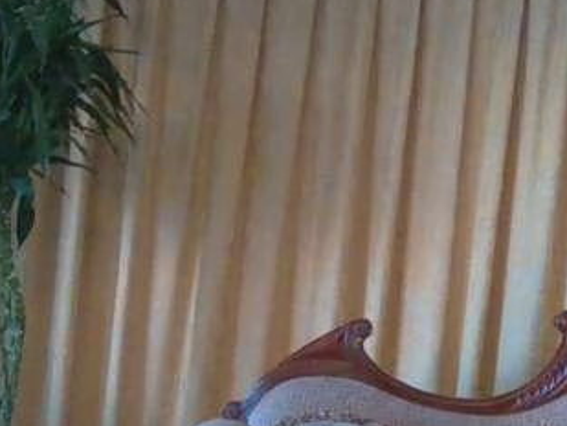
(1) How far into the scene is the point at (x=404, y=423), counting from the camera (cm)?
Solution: Its depth is about 176.9 cm.
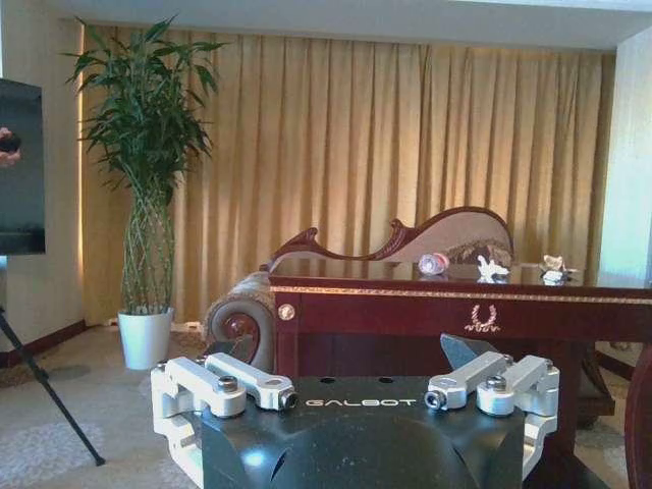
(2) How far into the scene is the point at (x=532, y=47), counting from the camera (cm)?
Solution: Its depth is about 303.8 cm.
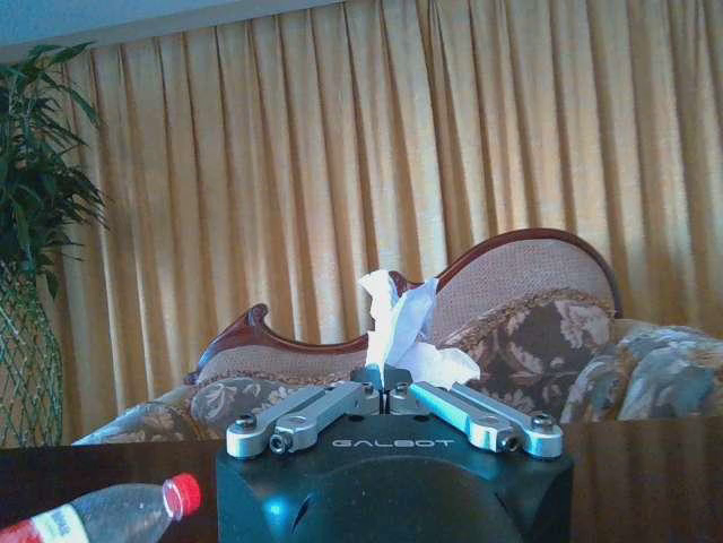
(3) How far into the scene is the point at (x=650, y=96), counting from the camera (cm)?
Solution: Its depth is about 209.0 cm.
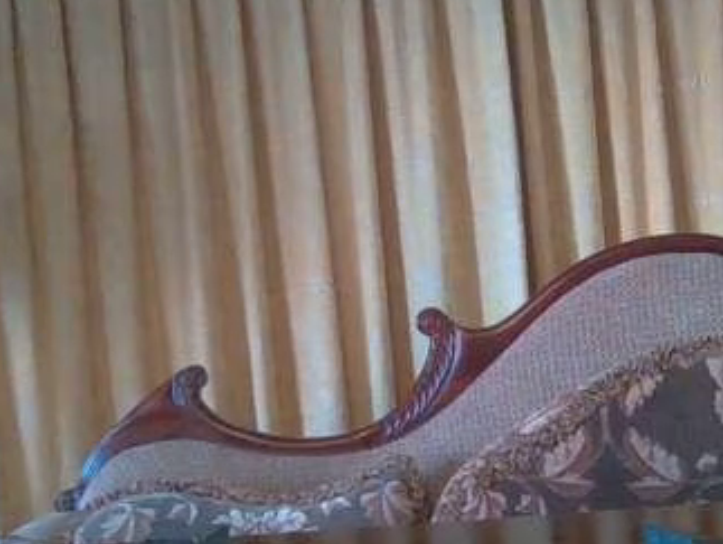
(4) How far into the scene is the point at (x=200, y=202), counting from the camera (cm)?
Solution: Its depth is about 255.7 cm.
